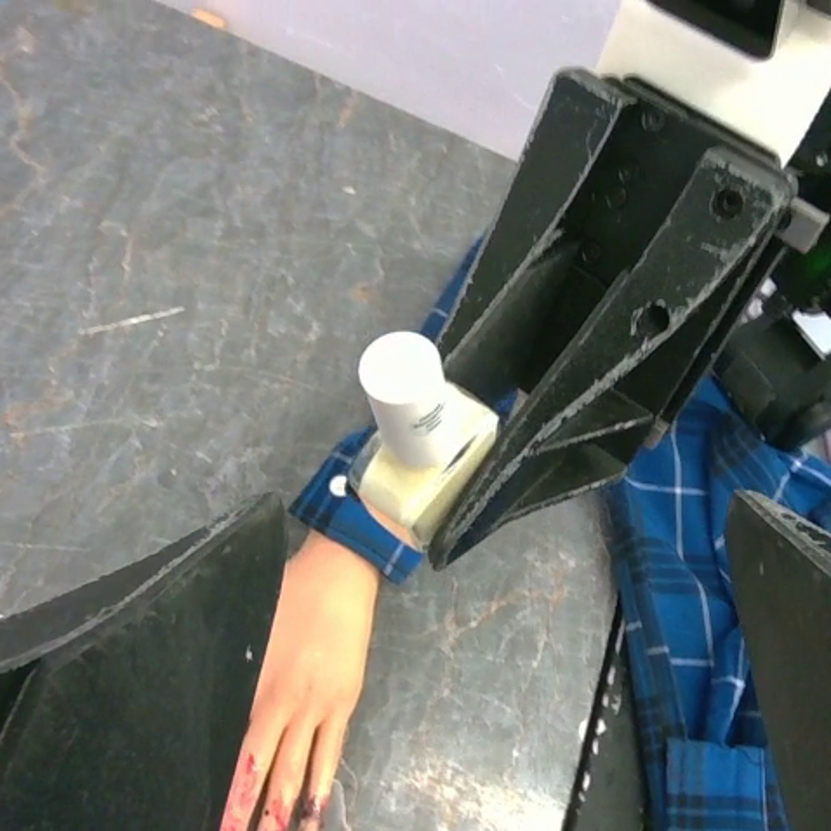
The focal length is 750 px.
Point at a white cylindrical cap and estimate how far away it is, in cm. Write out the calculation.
Position in the image: (404, 383)
Endpoints: (370, 409), (448, 391)
Apparent size = √((448 - 370)² + (409 - 391)²) = 80 px
Real size ≈ 1.6 cm
Depth = focal length × real size / apparent size = 750 × 1.6 / 80 = 15.0 cm
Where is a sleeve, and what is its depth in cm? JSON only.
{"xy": [327, 508], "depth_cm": 43.9}
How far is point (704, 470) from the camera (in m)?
0.544
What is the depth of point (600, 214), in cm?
20.9
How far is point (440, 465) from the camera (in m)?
0.171
